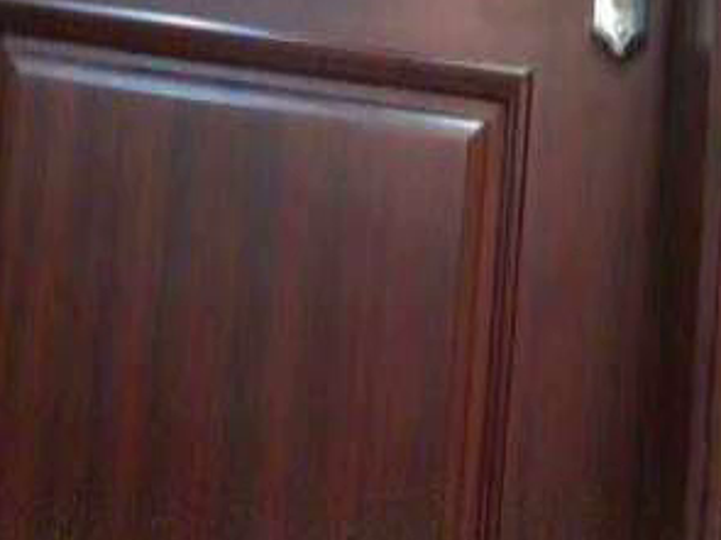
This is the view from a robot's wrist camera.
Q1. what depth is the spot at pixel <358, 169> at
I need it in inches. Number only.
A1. 26.3

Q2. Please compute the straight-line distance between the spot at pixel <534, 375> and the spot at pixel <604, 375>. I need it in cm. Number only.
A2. 5.9

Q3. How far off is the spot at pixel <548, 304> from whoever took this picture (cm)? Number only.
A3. 64.8

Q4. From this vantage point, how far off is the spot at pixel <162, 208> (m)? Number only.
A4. 0.676

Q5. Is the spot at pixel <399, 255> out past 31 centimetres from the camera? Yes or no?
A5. yes

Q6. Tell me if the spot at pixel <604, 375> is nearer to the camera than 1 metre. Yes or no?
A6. yes

